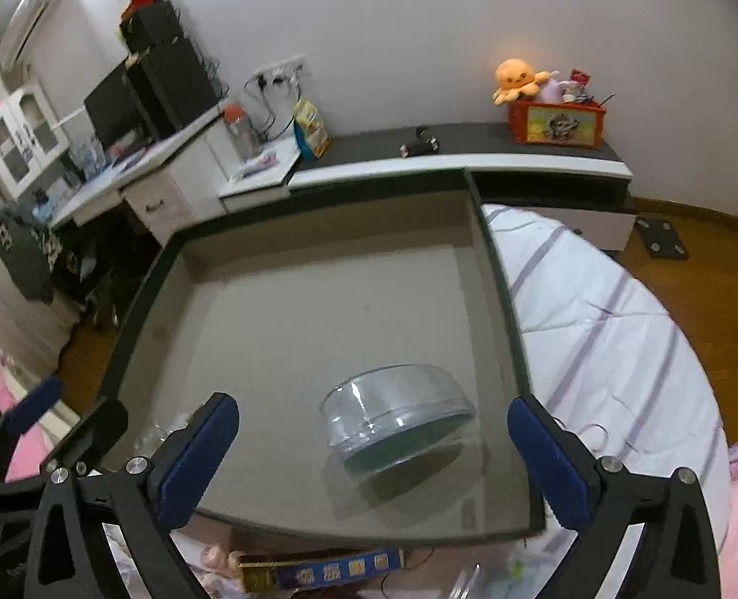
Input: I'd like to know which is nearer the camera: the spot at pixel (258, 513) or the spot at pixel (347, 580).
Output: The spot at pixel (347, 580)
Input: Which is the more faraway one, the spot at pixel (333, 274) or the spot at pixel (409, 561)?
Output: The spot at pixel (333, 274)
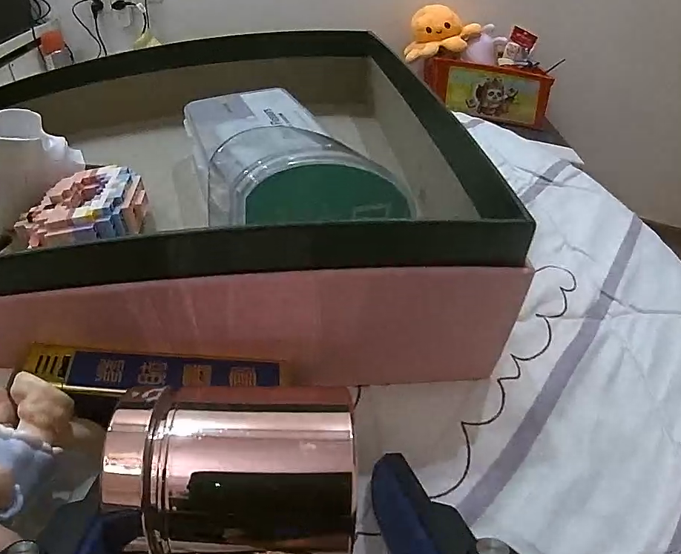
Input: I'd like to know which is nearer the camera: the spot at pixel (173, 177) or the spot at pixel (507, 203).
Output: The spot at pixel (507, 203)
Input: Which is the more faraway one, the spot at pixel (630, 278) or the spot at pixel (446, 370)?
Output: The spot at pixel (630, 278)
